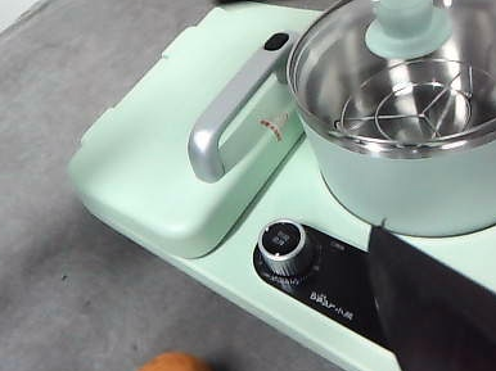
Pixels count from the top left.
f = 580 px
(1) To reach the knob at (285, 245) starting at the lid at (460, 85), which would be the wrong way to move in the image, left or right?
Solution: right
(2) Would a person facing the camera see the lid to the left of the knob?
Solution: yes
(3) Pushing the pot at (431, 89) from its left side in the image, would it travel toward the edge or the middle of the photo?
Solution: the edge
